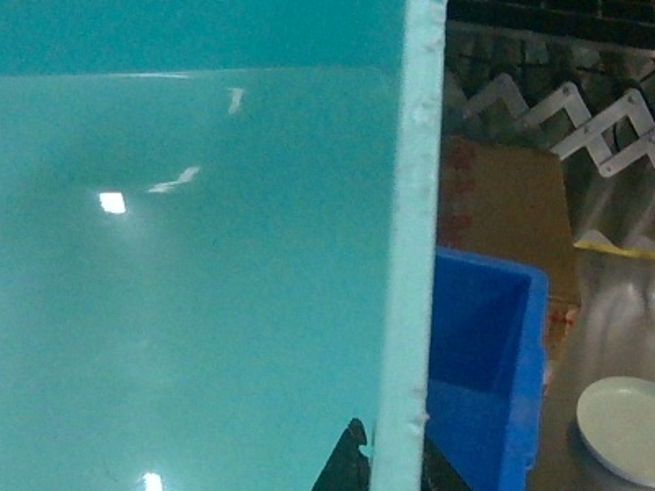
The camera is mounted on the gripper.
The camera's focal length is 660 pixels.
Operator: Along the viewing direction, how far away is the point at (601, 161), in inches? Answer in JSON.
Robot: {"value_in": 49.8}
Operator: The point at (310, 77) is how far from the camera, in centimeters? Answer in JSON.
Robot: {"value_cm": 17.6}
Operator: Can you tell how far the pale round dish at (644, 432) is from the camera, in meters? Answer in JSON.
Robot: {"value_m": 0.913}
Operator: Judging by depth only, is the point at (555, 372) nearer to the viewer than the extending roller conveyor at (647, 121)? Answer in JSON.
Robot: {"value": true}
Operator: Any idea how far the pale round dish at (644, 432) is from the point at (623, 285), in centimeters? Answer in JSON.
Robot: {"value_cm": 36.4}
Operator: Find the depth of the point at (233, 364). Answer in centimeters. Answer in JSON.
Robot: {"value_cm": 15.8}
